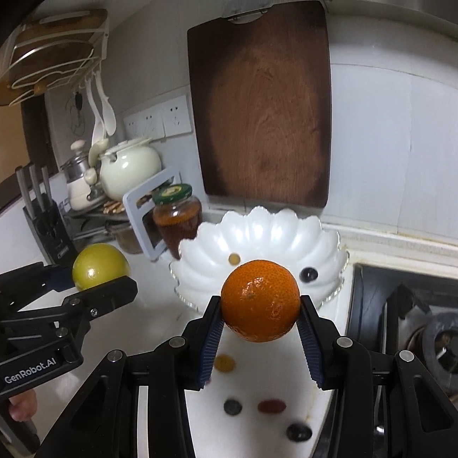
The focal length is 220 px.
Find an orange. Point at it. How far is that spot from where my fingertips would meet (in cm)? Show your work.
Where the fingertips would meet: at (261, 302), depth: about 12.9 cm
Orange: at (259, 293), depth: about 10.2 cm
Ahead = object depth - fingertip depth = 10.2 - 12.9 = -2.7 cm
Right of the fingertips: about -0.1 cm
Down from the fingertips: about -1.2 cm
Total distance = sqrt(ahead^2 + right^2 + down^2) = sqrt((-2.7)^2 + (-0.1)^2 + (-1.2)^2) = 3.0 cm
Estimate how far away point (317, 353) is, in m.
0.08
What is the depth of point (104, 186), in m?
0.39
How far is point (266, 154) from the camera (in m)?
0.37
